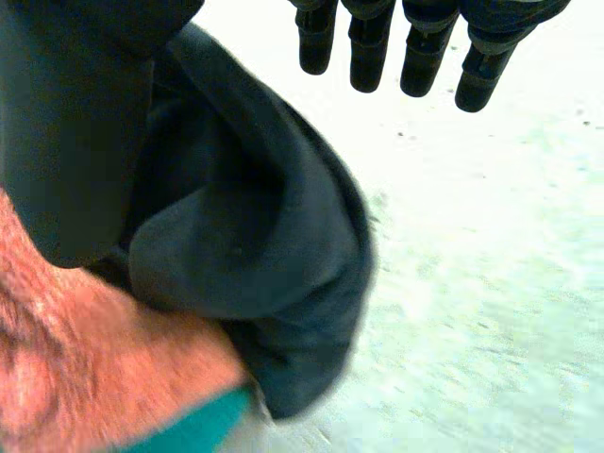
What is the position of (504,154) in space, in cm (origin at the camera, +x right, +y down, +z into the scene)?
(30.8, -10.4, 55.3)

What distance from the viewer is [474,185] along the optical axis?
55.4 cm

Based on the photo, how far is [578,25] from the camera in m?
0.559

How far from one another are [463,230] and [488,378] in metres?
0.212

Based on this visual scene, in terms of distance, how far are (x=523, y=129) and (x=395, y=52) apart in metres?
0.228

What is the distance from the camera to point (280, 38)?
0.620m

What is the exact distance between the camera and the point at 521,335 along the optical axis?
20.54 inches

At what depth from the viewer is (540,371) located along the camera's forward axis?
514 mm

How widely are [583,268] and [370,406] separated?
0.362 m

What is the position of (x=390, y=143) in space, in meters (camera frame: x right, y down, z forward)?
(0.142, -0.123, 0.576)

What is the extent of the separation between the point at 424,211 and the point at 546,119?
0.230 m

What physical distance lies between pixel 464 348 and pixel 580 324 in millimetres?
162

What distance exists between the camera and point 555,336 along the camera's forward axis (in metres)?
0.517

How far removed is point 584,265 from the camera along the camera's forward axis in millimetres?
523

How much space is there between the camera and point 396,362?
0.538 metres

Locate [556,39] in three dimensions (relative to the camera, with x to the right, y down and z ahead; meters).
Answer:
(0.392, -0.281, 0.561)

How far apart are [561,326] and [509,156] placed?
253mm

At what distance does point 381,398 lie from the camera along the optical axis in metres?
0.535
